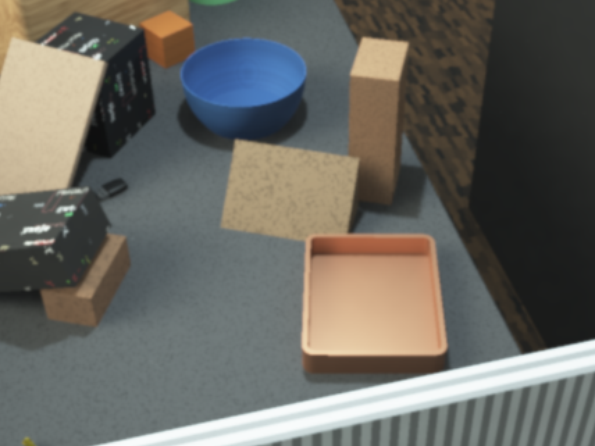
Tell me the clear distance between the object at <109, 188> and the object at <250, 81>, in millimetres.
102
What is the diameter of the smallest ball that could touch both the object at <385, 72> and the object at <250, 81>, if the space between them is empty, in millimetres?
76
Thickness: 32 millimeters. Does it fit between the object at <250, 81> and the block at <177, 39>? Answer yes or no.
yes
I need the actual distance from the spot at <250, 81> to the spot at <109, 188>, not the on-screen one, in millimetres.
218
